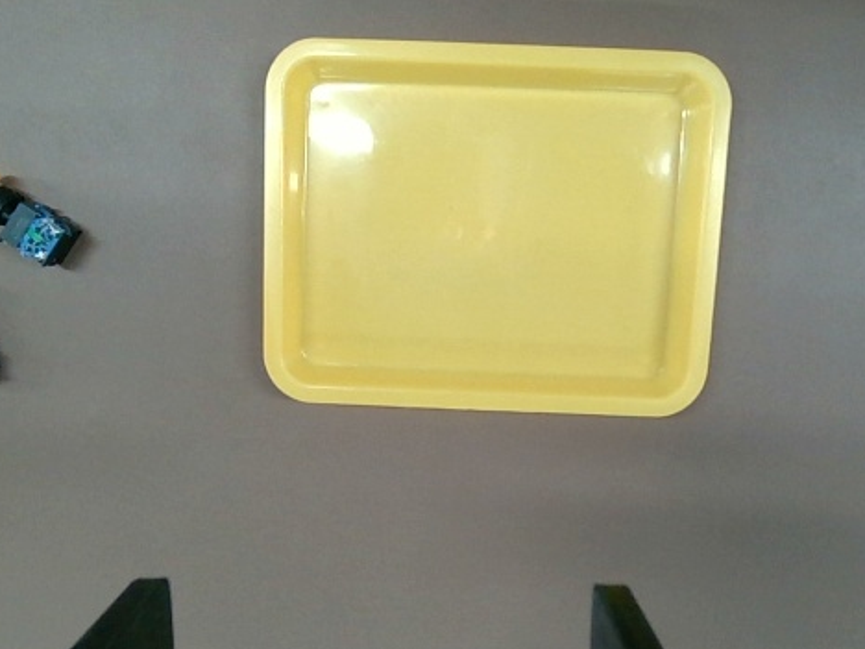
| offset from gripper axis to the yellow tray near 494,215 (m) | 0.060 right, 0.109 up |
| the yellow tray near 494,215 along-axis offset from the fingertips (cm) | 40.2 |
